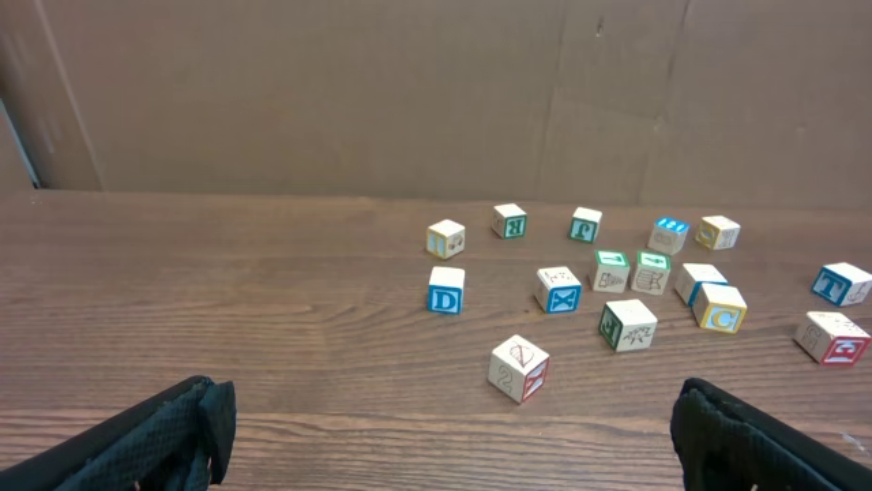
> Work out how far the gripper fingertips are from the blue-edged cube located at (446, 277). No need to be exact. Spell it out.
Twelve inches
